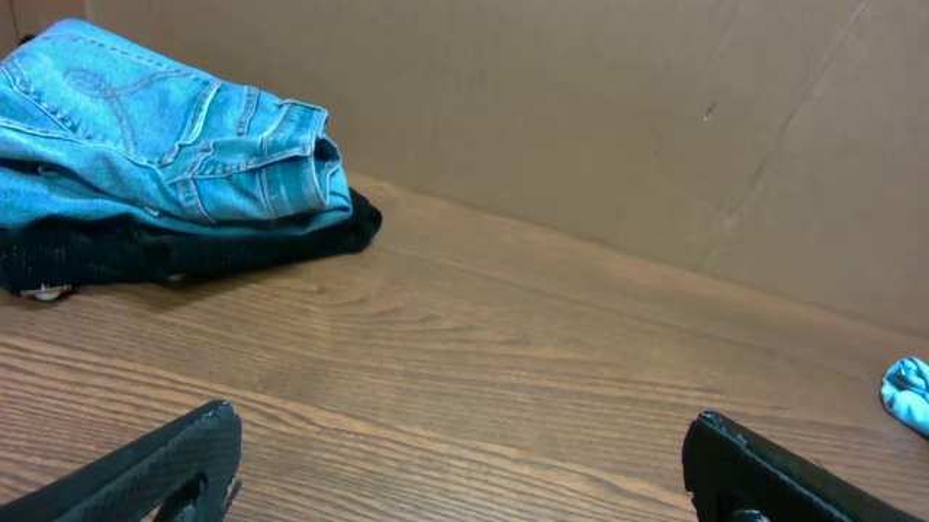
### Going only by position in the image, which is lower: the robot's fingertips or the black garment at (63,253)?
the robot's fingertips

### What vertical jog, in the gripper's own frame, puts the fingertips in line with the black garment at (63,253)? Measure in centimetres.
down by 5.1 cm

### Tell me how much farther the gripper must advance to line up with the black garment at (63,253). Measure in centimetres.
19.4 cm

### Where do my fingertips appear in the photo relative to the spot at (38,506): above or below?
above

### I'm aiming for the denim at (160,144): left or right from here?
left

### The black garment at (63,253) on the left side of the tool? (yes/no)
yes

